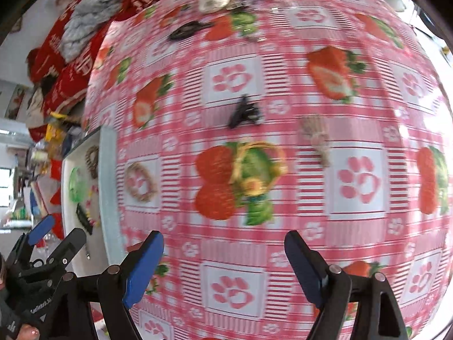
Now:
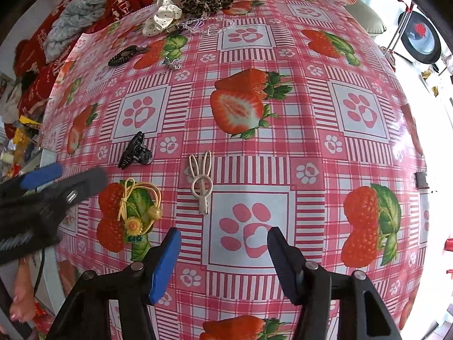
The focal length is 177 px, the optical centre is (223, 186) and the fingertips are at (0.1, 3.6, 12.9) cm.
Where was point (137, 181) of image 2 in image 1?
[250, 141]
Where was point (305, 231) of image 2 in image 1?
[396, 180]
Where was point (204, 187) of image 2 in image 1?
[322, 143]
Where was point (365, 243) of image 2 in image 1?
[430, 193]
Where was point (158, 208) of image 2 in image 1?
[282, 164]
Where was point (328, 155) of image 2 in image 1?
[401, 120]
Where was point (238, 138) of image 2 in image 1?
[340, 103]
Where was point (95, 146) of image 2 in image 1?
[179, 113]
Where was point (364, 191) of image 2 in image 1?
[426, 151]
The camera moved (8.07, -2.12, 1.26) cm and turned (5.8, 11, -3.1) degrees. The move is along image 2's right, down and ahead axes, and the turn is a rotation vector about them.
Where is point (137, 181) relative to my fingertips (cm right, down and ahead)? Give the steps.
In image 1: (250, 141)
Lens distortion: too large to triangulate
Depth ≈ 16.4 cm
Right of the camera ≈ -8.7 cm
Down from the camera ≈ -0.5 cm
From the fingertips = (right, down, depth) - fingertips = (-8.7, -0.5, 16.4) - (0.1, 3.6, 12.9) = (-8.8, -4.1, 3.5) cm
Between the fingers? no
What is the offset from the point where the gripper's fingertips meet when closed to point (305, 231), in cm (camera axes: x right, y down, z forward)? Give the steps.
In image 1: (396, 180)
Lens distortion: too large to triangulate
Depth ≈ 13.1 cm
Right of the camera ≈ 6.7 cm
Down from the camera ≈ 3.7 cm
From the fingertips = (right, down, depth) - fingertips = (6.7, 3.7, 13.1) - (0.1, 3.6, 12.9) = (6.6, 0.1, 0.2) cm
Between the fingers? no
